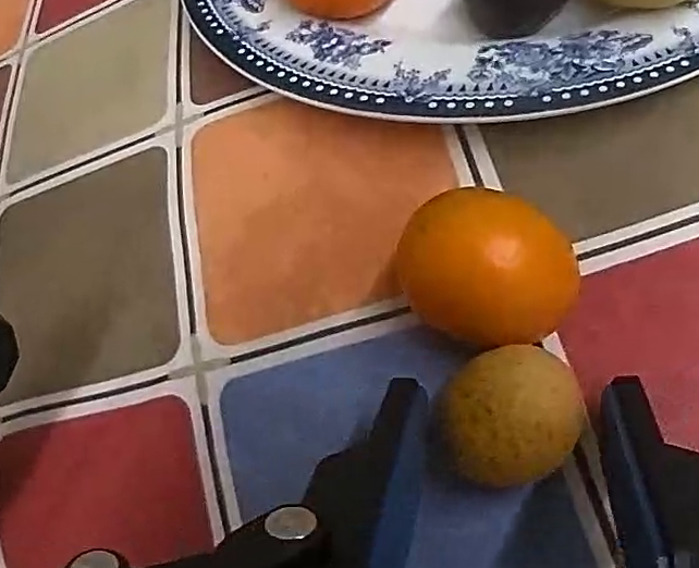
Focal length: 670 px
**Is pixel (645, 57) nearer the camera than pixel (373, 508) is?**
No

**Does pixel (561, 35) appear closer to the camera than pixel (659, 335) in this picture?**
No

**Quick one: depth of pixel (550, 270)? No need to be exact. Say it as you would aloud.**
One hundred nineteen millimetres

